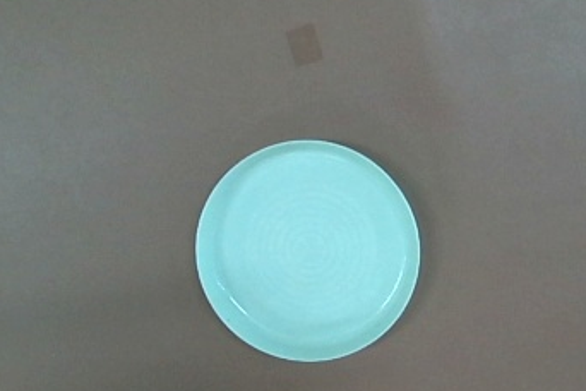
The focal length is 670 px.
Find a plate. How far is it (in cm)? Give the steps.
Position in the image: (305, 242)
Opposite edges: (196, 251), (418, 251)
Apparent size = 418 − 196 = 222 px
True size ≈ 18.6 cm
Depth = focal length × true size / apparent size = 670 × 18.6 / 222 = 56.1 cm
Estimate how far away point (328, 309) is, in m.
0.566
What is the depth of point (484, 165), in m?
0.552
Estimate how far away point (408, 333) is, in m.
0.571
